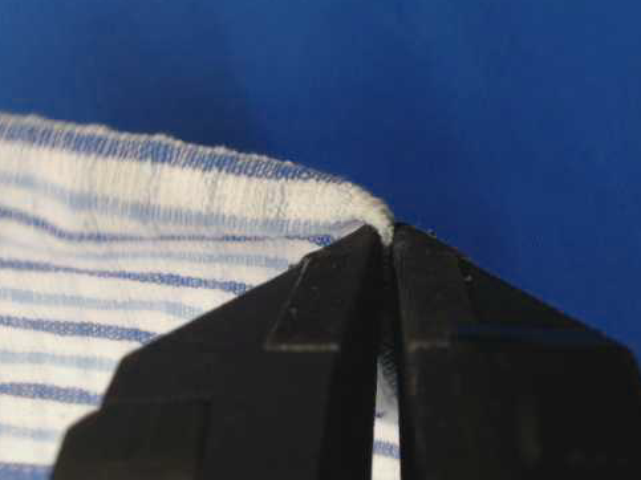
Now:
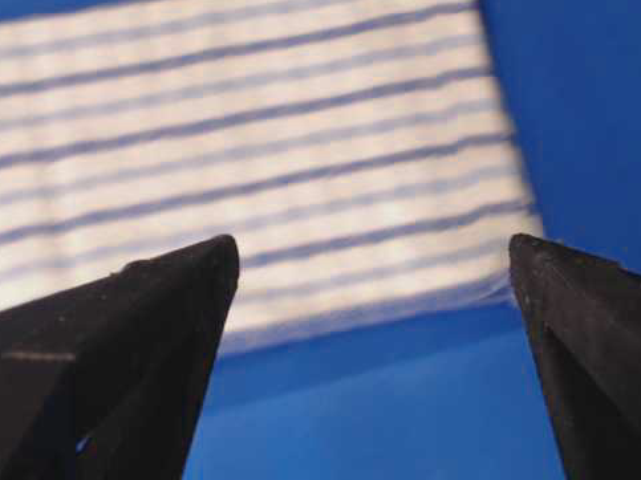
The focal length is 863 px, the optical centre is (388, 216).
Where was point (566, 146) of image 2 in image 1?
[537, 238]
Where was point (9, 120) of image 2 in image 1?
out of view
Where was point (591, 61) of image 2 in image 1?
[560, 143]
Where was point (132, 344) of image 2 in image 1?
on the gripper
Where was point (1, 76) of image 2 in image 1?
out of view
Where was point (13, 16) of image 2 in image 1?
out of view
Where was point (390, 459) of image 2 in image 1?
out of view
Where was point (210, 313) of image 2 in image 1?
on the gripper
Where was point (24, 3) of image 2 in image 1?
out of view
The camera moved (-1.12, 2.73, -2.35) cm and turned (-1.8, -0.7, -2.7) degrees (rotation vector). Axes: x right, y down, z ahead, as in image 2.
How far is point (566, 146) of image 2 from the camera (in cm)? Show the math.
Same point in image 1: (537, 238)
Lens distortion: small
With the camera's turn undone = (537, 238) rotated by (1.8, 0.7, 2.7) degrees = (547, 218)
Parallax in y = 218 − 146 = 72 px
Pixels from centre = 218 − 216 = 2 px
Depth = (focal length × move down − pixels from centre × move ahead) ÷ parallax = (863 × 2.73 − 2 × (-2.35)) ÷ 72 = (2355.99 − (-4.7)) ÷ 72 = 2360.69 ÷ 72 = 32.8 cm
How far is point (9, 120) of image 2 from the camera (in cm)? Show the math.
Same point in image 1: out of view, so can't triangulate
Estimated depth ≈ 30.8 cm
